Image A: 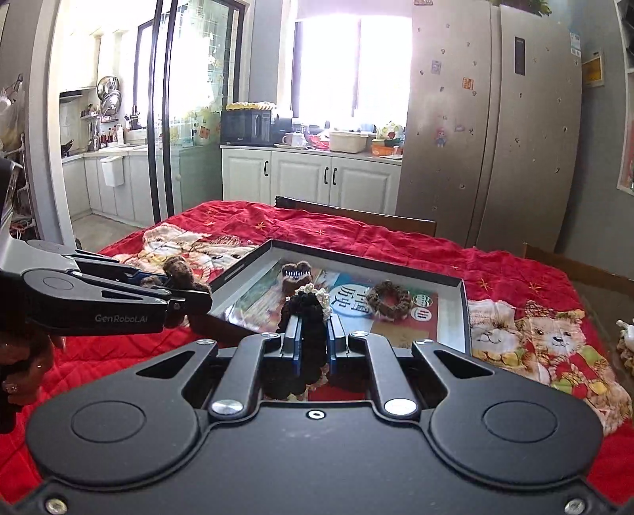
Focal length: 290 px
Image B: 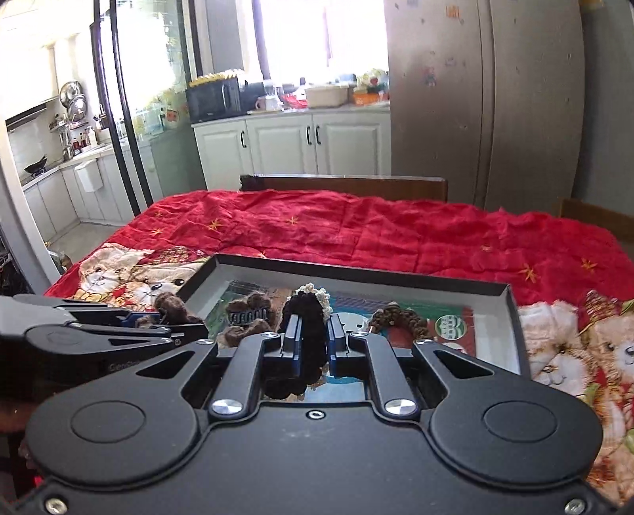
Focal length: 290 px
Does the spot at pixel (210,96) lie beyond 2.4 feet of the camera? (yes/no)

yes

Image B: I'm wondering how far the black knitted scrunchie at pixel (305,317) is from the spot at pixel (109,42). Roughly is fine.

approx 7 feet

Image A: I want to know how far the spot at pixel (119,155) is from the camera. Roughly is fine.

Estimated at 8 feet.

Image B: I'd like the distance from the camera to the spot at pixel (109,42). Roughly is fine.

It's 4 feet away.

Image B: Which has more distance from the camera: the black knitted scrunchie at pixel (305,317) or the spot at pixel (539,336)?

The spot at pixel (539,336) lies farther out.

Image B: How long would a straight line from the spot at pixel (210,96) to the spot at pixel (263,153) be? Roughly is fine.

Roughly 2 feet in a straight line.

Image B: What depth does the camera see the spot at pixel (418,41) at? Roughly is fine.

3 feet from the camera.

